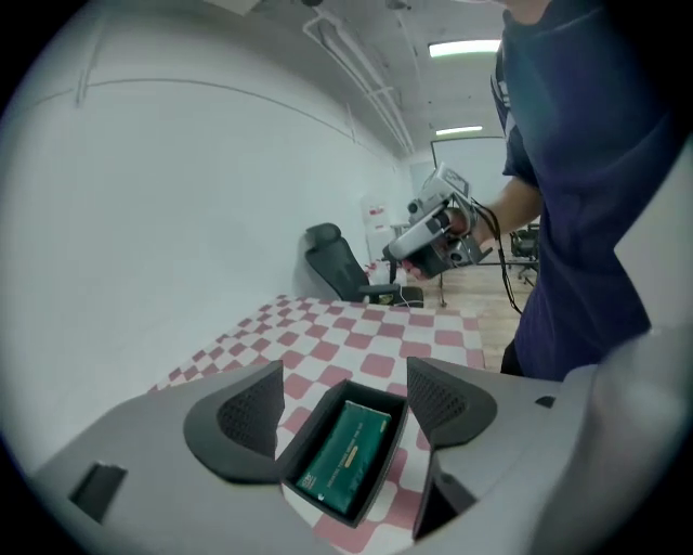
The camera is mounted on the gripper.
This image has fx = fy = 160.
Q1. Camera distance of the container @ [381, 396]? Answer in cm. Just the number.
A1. 24.3

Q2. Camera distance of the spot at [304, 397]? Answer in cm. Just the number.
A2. 34.7

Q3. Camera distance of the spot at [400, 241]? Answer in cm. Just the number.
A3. 19.2

